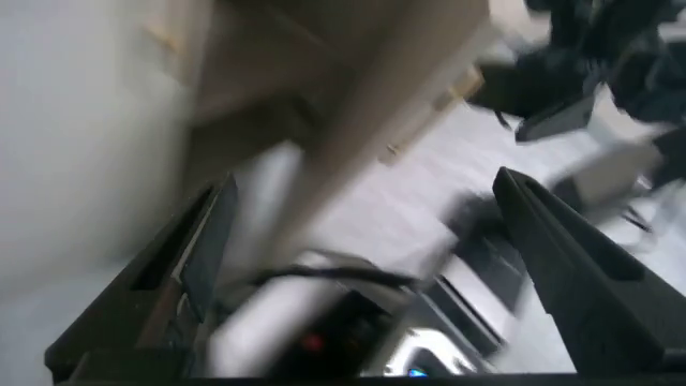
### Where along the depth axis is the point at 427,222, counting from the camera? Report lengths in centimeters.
120 centimeters

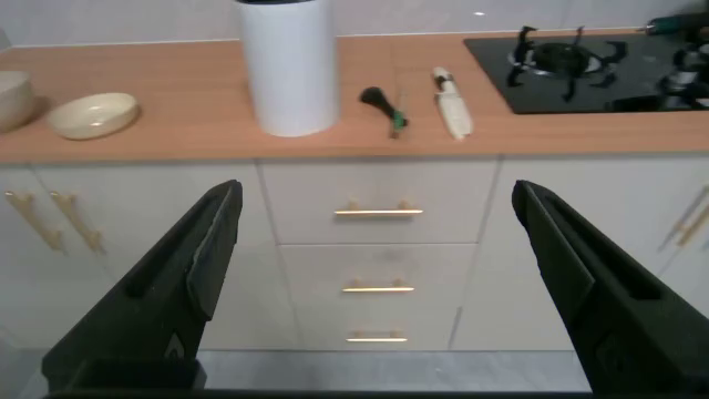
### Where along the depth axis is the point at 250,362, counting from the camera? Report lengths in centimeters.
104 centimeters

